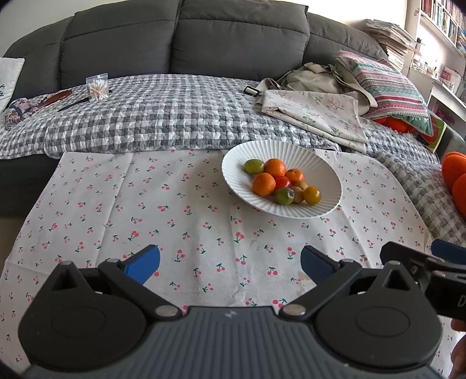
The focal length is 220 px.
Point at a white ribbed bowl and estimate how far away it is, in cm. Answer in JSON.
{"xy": [326, 175], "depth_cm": 38.2}
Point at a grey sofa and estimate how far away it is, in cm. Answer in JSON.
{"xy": [186, 38], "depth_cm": 73.3}
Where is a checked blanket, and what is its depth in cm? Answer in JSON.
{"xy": [163, 117], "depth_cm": 44.6}
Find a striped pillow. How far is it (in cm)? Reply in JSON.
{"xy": [384, 84], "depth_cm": 54.8}
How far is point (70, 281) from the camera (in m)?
0.070
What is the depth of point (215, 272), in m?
0.260
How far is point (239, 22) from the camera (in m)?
0.710
